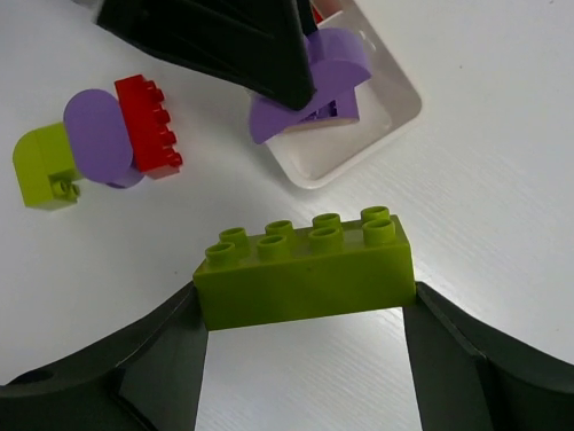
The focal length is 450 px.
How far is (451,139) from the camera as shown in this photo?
322mm

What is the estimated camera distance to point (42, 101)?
0.33 metres

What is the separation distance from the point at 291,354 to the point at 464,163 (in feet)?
0.61

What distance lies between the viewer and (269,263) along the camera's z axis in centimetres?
12.8

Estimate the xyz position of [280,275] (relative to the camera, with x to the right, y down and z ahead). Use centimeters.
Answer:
(-0.2, 1.7, 12.7)

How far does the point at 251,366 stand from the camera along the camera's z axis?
316mm

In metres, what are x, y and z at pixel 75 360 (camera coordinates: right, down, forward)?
(-0.039, 0.027, 0.085)

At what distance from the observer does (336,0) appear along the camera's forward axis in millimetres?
293

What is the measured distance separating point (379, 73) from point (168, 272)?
0.20 m

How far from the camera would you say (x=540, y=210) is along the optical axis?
31.7 centimetres

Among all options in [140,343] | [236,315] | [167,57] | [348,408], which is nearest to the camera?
[140,343]

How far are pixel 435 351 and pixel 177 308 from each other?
0.06m

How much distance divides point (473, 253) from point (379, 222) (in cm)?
21.4

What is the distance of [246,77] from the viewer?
0.18 m

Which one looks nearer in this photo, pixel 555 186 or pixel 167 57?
pixel 167 57

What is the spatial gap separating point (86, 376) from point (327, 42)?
0.16m

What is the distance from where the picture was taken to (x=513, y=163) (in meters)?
0.32

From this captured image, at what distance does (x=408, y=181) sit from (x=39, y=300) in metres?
0.27

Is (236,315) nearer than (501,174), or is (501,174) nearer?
(236,315)

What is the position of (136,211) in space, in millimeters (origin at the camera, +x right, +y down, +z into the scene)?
(-106, -3, 326)

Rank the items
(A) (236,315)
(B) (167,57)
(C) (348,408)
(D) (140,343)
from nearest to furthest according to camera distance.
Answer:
(D) (140,343) → (A) (236,315) → (B) (167,57) → (C) (348,408)

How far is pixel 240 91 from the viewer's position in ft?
1.08

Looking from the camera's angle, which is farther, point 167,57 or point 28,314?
point 28,314
